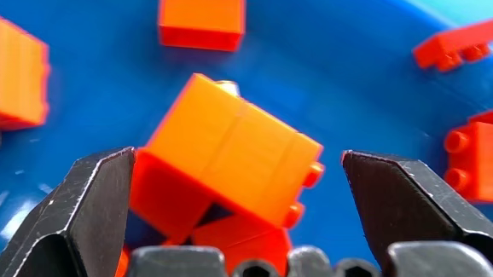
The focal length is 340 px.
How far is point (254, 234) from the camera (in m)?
0.11
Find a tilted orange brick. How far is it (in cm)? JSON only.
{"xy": [232, 148], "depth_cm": 10.5}
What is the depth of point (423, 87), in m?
0.15
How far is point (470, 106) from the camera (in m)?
0.15
